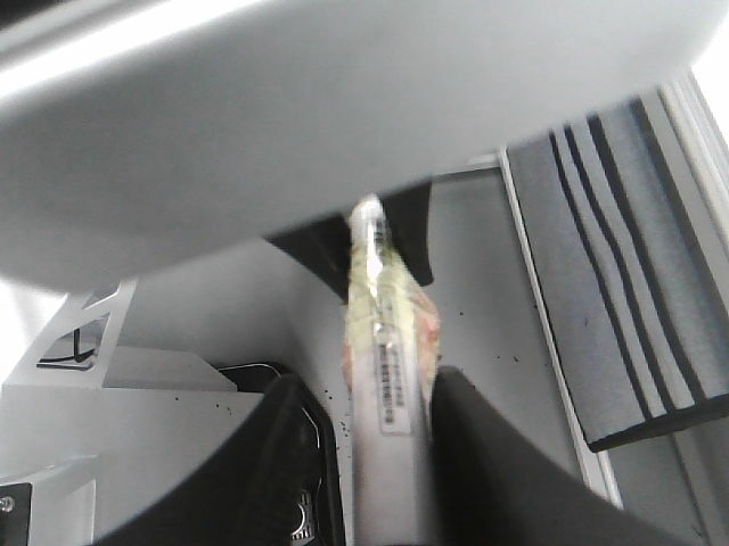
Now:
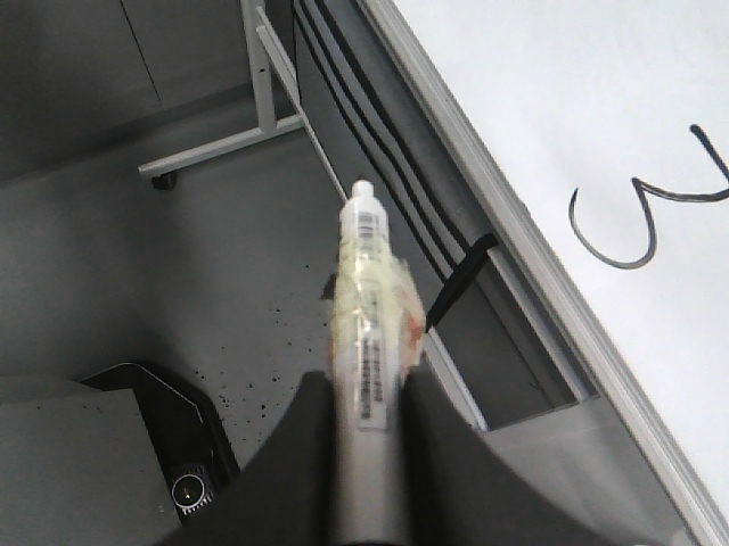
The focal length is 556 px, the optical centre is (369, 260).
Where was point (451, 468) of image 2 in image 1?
on the gripper
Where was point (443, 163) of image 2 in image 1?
[696, 281]
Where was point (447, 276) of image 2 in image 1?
[654, 414]
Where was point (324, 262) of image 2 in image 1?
[480, 314]
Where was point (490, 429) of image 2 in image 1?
out of view
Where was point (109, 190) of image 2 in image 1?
hidden
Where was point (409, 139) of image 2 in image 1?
[650, 237]
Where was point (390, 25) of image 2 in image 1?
[683, 106]
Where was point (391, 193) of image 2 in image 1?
[600, 286]
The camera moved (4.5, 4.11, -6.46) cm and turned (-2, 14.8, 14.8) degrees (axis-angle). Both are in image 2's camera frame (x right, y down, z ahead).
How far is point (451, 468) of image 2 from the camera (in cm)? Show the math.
In image 1: it moves with the camera, so can't triangulate
Estimated depth ≈ 7.8 cm
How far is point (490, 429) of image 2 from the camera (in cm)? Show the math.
In image 1: out of view, so can't triangulate
Estimated depth ≈ 66.0 cm
